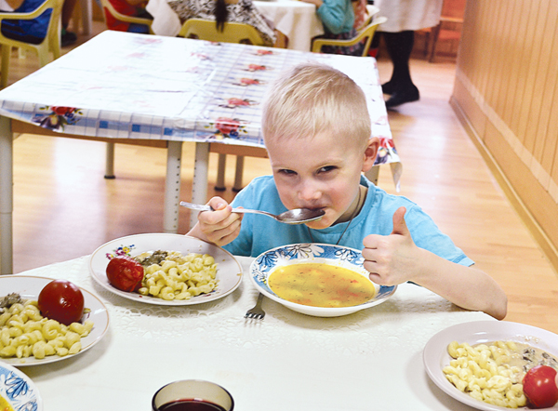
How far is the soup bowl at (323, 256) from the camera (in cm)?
102.9
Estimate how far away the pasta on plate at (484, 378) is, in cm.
74.0
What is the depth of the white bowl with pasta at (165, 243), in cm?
99.5
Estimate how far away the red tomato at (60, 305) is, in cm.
76.9
